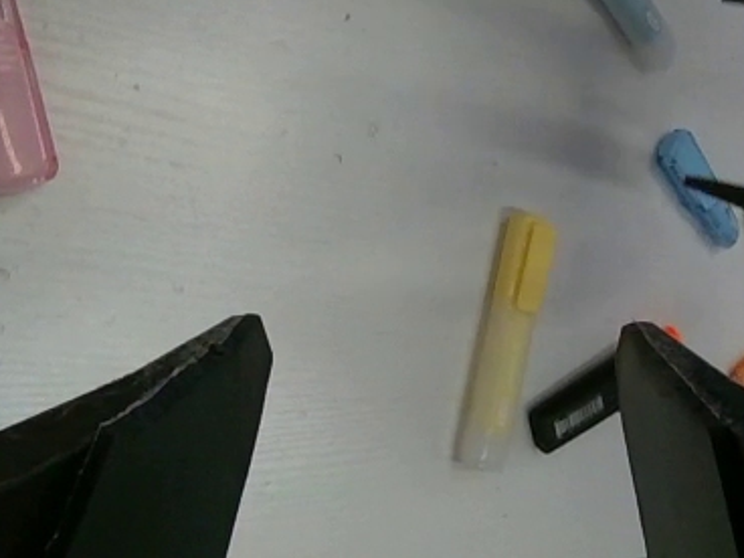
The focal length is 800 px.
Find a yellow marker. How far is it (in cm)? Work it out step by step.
Position in the image: (526, 253)
Edge pixels: (476, 465), (535, 215)
Span in pixels = sqrt((535 - 476)**2 + (465 - 215)**2) = 257 px
Real span ~ 11.6 cm
Depth = focal length * real span / span in pixels = 800 * 11.6 / 257 = 36.1 cm
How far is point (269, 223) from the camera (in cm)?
29.7
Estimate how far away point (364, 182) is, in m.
0.322
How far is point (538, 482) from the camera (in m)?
0.392
